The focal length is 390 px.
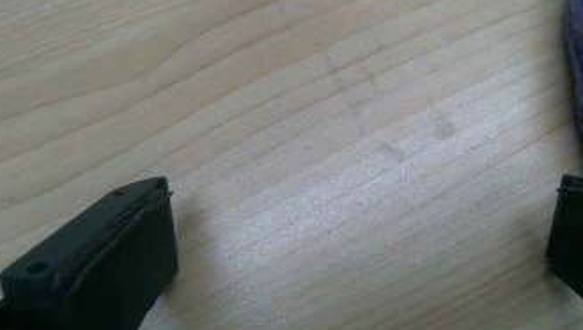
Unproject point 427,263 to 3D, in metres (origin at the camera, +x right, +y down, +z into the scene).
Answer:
(0.034, 0.024, 0.093)

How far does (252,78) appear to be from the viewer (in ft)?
0.37

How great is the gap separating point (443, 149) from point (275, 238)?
5.1 cm

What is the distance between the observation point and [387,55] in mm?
112

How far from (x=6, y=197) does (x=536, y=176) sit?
0.467 ft

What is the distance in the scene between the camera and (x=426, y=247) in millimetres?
94

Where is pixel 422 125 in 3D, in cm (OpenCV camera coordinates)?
(3.6, -1.1, 10.4)

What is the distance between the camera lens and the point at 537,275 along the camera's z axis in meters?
0.09

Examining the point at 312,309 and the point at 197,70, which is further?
the point at 197,70

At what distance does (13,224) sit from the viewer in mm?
107

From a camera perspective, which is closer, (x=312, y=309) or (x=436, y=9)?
(x=312, y=309)

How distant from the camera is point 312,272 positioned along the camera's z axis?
9.5 centimetres

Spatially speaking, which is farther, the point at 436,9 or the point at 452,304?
the point at 436,9

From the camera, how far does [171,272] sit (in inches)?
3.69

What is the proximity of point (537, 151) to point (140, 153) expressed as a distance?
0.356 ft

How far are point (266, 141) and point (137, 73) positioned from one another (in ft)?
0.15

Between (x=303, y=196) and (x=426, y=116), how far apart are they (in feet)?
0.13

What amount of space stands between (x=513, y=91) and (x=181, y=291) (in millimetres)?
105

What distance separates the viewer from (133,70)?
11.8 cm

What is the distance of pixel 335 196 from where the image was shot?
0.10 m

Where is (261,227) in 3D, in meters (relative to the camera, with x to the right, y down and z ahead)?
(-0.008, 0.016, 0.100)
